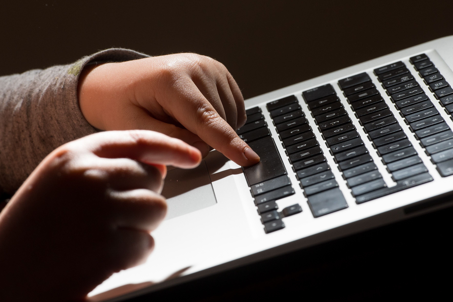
In this picture, how far from the camera is the black key at <266, 162>?
Looks like 0.260 m.
